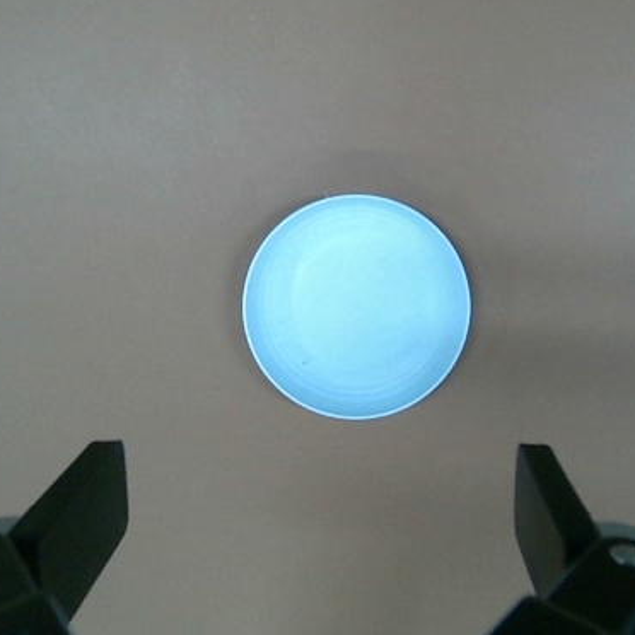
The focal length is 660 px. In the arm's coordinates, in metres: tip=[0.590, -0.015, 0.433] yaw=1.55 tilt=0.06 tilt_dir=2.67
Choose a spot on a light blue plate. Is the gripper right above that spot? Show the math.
Light blue plate: at (354, 294)
Spot straight below the gripper: (340, 285)
Offset right in the image: about 0.012 m
Offset up in the image: about -0.009 m
Image right, in the arm's axes = (cos(yaw), sin(yaw)) = (cos(1.55), sin(1.55)) = (0.021, 1.000)
Image up, in the arm's axes = (-sin(yaw), cos(yaw)) = (-1.000, 0.021)
Move = offset right * image right + offset up * image up = 0.012 * (0.021, 1.000) + (-0.009) * (-1.000, 0.021) = (0.009, 0.012) m
Goal = tip + move = (0.590, -0.015) + (0.009, 0.012) = (0.599, -0.003) m
Length of the move = sqrt(0.009^2 + 0.012^2) = 0.015 m
Lined up (within 0.02 m)? 0.015 < 0.02, so yes
